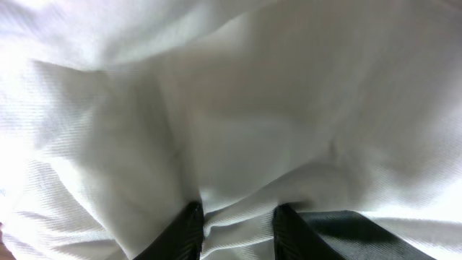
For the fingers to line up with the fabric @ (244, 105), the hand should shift 0.5cm right.
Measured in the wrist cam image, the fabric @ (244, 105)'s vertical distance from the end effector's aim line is 4.5cm up.
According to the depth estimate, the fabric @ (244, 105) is 7.9cm from the camera.
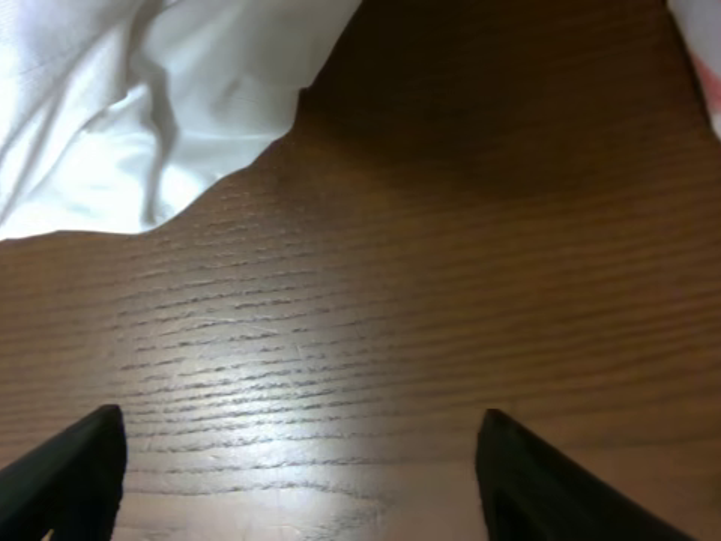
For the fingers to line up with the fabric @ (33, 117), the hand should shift 7.2cm left.
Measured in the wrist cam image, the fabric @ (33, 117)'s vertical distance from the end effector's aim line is 5.4cm up.
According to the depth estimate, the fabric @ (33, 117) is 13.0cm from the camera.
